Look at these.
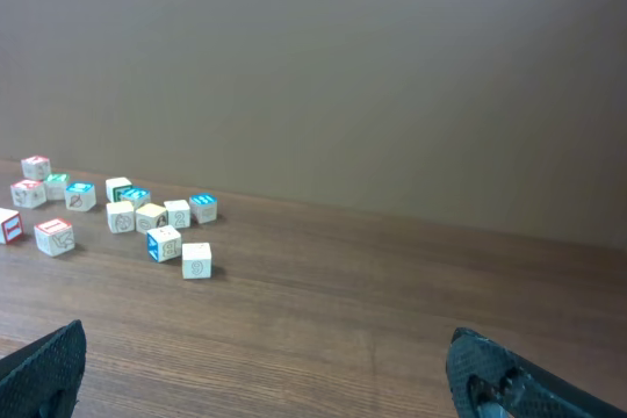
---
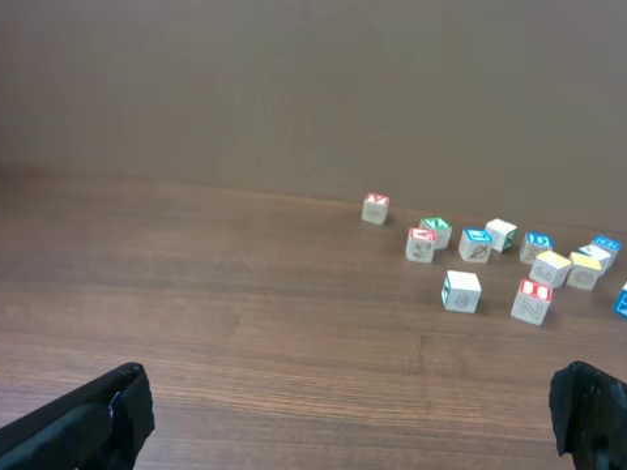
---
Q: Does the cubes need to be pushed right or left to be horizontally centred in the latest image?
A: left
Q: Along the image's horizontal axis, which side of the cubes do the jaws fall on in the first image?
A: right
